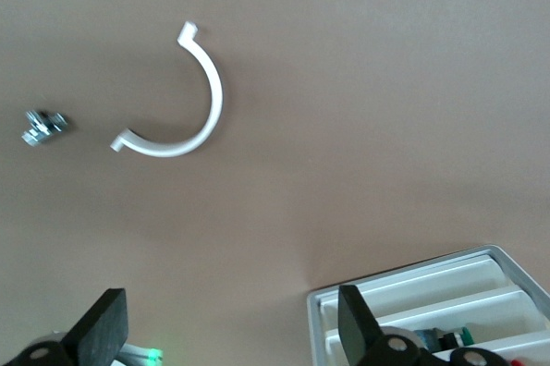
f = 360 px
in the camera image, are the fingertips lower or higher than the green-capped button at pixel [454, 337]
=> higher
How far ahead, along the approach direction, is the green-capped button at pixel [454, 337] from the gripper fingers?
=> 26.7 centimeters
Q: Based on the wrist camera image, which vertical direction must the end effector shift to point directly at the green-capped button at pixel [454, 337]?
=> down
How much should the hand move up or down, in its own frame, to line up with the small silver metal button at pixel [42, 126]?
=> up: 7.9 centimeters
